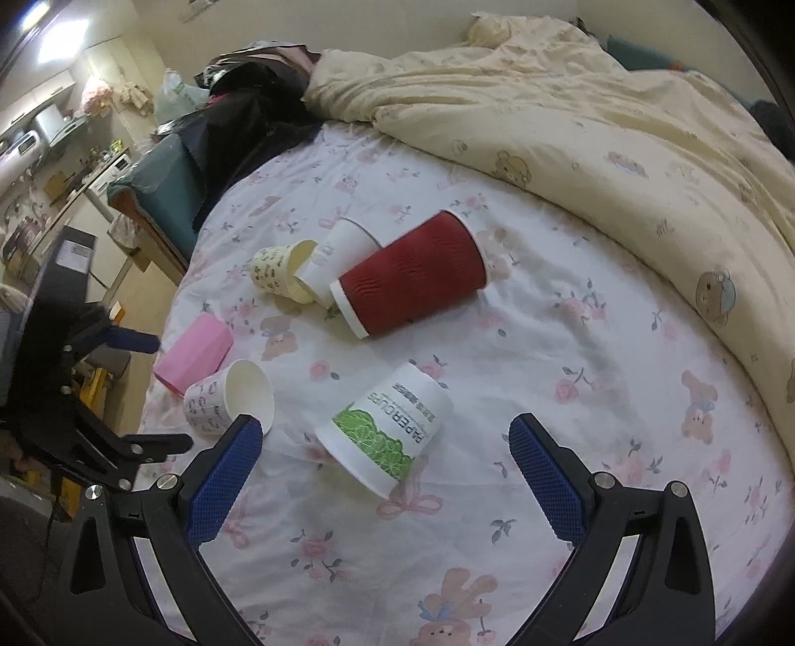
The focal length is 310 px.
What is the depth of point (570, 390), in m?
0.213
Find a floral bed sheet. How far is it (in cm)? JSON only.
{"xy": [572, 348], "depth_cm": 23.0}
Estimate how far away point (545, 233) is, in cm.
29.4
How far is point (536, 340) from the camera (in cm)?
24.6
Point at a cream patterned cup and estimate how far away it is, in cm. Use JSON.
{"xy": [278, 271], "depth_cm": 29.7}
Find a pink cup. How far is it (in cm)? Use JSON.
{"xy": [194, 356], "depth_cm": 28.0}
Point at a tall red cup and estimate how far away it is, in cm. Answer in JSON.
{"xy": [412, 281], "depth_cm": 25.1}
